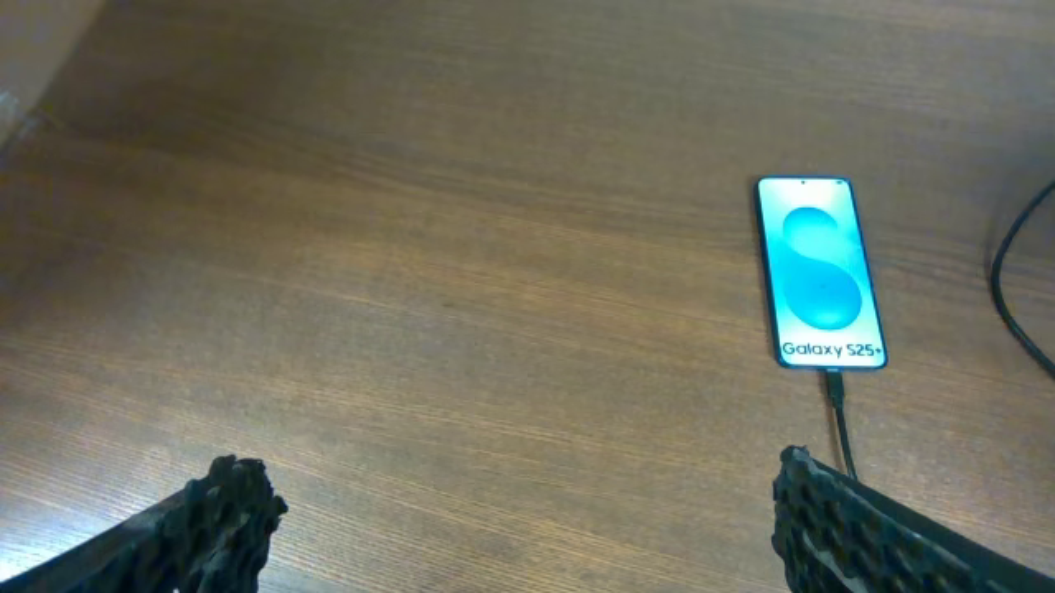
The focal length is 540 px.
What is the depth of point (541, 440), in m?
0.367
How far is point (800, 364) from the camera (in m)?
0.377
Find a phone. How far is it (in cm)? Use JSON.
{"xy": [818, 274], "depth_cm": 40.1}
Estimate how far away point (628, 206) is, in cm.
43.3
